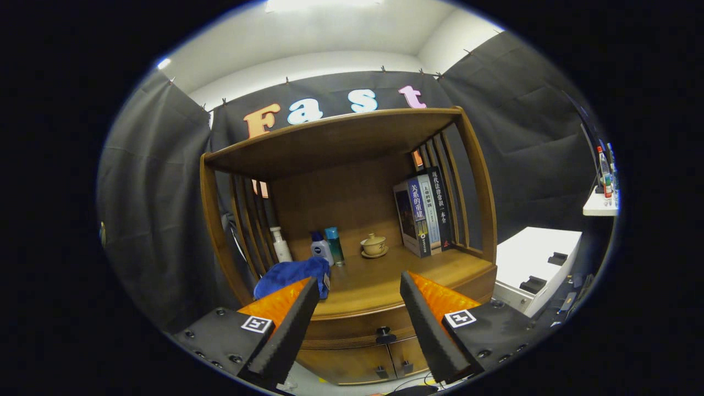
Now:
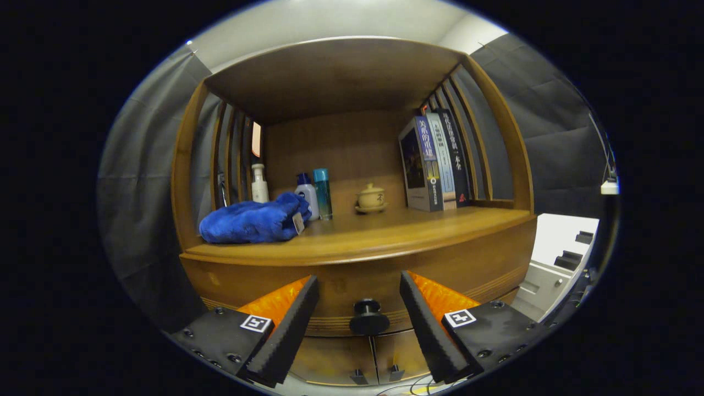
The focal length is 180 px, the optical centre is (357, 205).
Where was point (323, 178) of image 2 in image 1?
[334, 236]
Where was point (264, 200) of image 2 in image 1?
[288, 258]
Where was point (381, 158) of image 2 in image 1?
[378, 207]
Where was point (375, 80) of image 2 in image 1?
[370, 143]
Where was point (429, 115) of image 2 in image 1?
[420, 178]
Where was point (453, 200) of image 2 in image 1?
[439, 247]
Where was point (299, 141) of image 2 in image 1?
[304, 195]
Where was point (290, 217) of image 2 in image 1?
[321, 280]
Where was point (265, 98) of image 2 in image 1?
[269, 165]
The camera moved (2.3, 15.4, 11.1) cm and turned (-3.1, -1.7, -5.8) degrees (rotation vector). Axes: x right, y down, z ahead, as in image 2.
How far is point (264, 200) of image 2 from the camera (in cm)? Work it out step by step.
Same point in image 1: (288, 258)
Lens distortion: too large to triangulate
Estimated depth ≈ 45.1 cm
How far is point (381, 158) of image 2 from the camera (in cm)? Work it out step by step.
Same point in image 1: (378, 207)
Lens distortion: too large to triangulate
Estimated depth ≈ 56.4 cm
